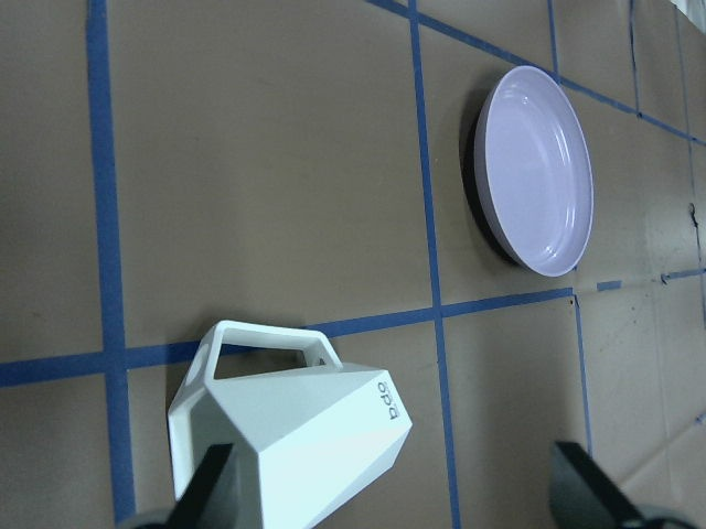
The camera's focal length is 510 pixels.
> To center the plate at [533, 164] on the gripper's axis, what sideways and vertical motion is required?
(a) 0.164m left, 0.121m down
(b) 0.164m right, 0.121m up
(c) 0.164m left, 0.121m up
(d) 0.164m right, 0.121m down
(b)
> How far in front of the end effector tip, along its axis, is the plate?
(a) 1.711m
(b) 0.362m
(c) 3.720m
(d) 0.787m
(b)
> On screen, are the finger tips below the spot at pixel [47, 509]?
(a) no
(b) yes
(a)
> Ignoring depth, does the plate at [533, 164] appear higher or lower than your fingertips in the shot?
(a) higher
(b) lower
(a)
